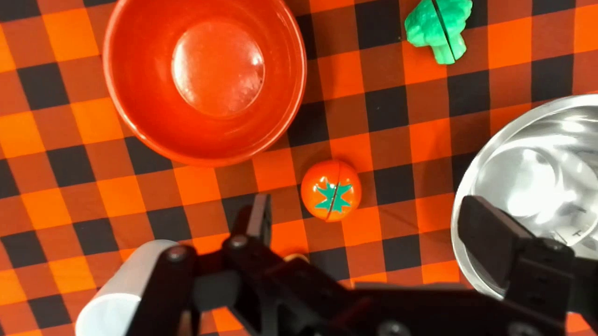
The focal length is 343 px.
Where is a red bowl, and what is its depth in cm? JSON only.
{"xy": [217, 70], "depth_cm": 32.7}
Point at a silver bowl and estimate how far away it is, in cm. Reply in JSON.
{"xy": [518, 179], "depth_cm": 35.4}
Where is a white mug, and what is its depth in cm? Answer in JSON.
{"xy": [126, 277], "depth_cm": 30.6}
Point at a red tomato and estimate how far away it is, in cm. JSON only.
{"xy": [331, 191], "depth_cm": 31.5}
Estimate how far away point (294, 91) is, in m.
0.288
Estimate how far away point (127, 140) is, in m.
0.343
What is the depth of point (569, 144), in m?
0.323
